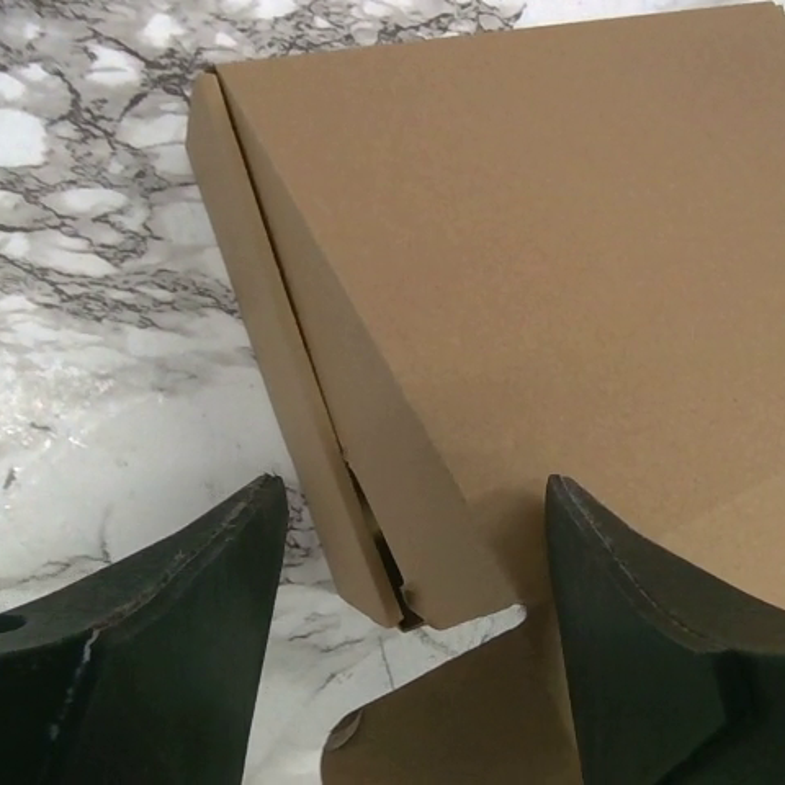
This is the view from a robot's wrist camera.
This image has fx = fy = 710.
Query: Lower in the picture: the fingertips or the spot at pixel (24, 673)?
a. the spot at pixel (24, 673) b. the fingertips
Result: a
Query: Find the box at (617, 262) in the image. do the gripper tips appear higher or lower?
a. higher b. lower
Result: b
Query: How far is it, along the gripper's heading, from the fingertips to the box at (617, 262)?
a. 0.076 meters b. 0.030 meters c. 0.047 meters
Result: a
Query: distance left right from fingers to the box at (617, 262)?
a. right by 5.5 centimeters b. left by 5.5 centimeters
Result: a
